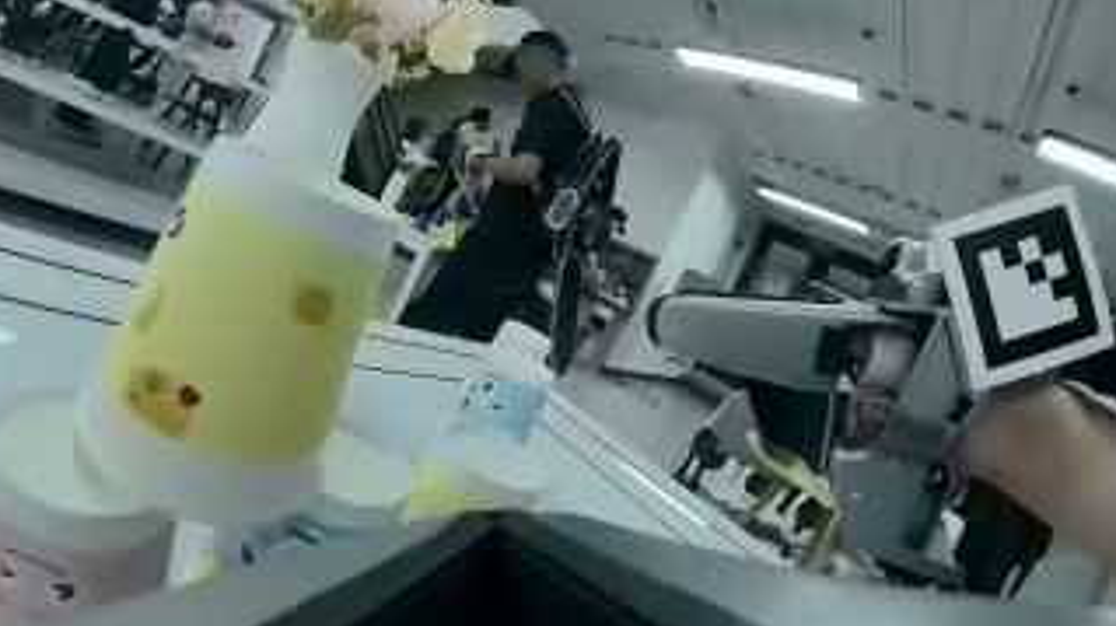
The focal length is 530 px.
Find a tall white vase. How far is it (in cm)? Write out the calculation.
Position in the image: (320, 92)
Opposite edges: (275, 84), (354, 123)
Apparent span = sqrt((354 - 275)**2 + (123 - 84)**2) = 88 px
Physical span ~ 6.3 cm
Depth = focal length * physical span / apparent span = 530 * 6.3 / 88 = 37.9 cm
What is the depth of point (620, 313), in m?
4.955
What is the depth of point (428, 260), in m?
2.058
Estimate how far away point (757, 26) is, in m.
3.222
